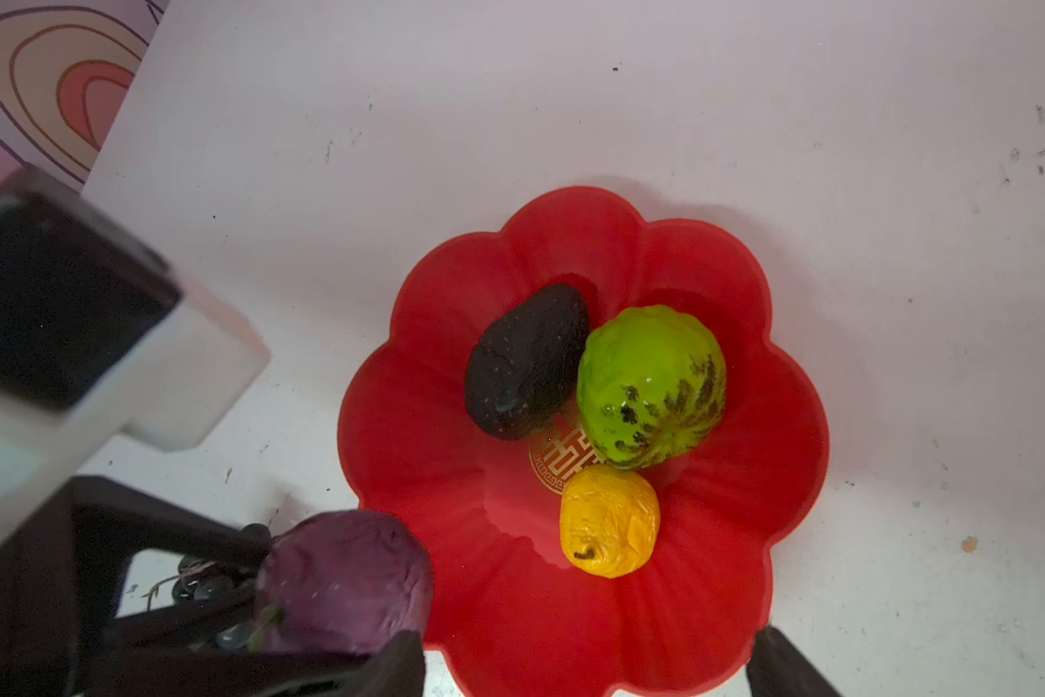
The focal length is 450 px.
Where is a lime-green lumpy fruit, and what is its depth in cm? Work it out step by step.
Pixel: (652, 388)
Opposite edges: (625, 311), (675, 456)
Span in the image = sqrt((675 - 625)**2 + (456 - 311)**2) = 153 px
Real span ~ 7.1 cm
Distance = focal length * real span / span in the image = 450 * 7.1 / 153 = 20.9 cm
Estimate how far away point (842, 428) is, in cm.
24.1
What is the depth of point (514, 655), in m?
0.223
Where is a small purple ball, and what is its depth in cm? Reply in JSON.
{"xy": [349, 580], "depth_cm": 14.8}
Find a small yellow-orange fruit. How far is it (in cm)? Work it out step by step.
Pixel: (609, 519)
Opposite edges: (560, 513), (659, 529)
Span in the image = sqrt((659 - 560)**2 + (529 - 513)**2) = 100 px
Real span ~ 4.9 cm
Distance = focal length * real span / span in the image = 450 * 4.9 / 100 = 22.1 cm
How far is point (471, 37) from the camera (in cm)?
37.4
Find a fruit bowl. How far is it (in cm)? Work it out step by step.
Pixel: (526, 623)
Opposite edges: (486, 233), (707, 691)
Span in the image = sqrt((707 - 486)**2 + (691 - 233)**2) = 509 px
Real span ~ 24.5 cm
Distance = focal length * real span / span in the image = 450 * 24.5 / 509 = 21.7 cm
